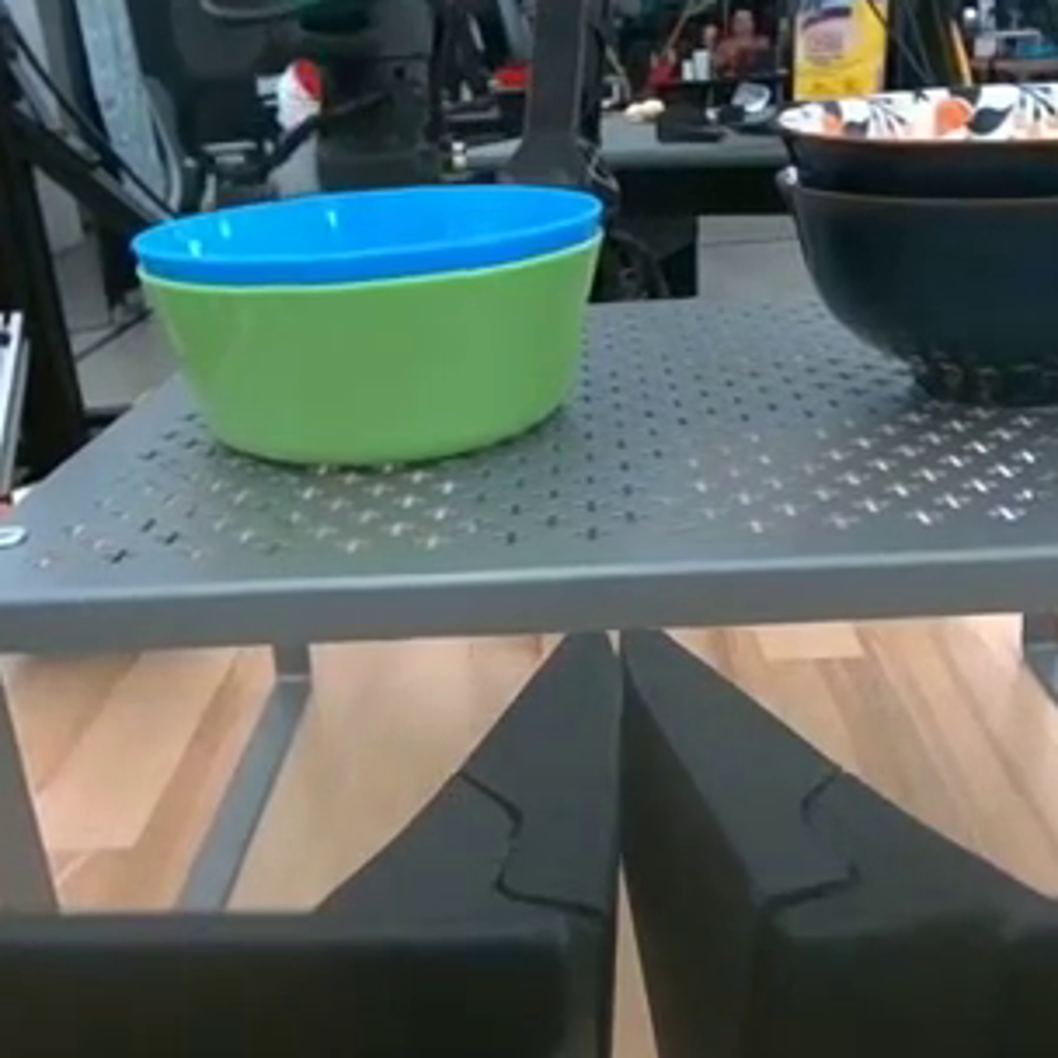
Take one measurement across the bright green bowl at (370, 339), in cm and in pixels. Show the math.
Physical size: about 9.5 cm
Opposite edges: (187, 377), (578, 343)
Size in the image = sqrt((578 - 187)^2 + (377 - 343)^2) = 392 px
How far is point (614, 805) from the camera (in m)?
0.07
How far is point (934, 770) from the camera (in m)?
0.39
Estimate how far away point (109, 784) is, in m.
0.42
